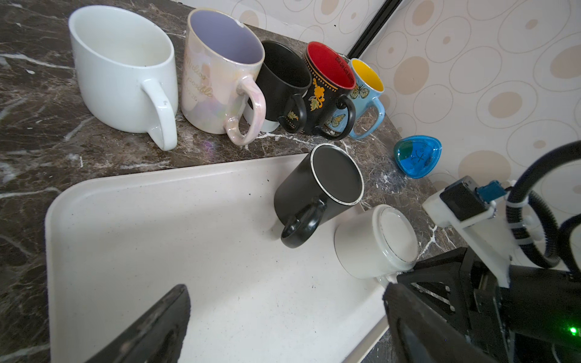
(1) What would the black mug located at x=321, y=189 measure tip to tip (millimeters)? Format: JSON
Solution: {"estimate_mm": 123}
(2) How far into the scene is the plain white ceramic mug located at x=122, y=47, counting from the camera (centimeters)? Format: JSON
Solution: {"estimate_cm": 22.7}
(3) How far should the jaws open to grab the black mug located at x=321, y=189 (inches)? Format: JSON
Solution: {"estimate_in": 2.8}
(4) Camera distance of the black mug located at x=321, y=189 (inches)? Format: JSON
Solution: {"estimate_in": 8.6}
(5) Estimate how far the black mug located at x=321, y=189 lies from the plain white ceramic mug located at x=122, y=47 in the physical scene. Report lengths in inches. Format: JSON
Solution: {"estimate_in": 10.5}
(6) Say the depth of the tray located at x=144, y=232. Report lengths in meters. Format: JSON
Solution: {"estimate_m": 0.204}
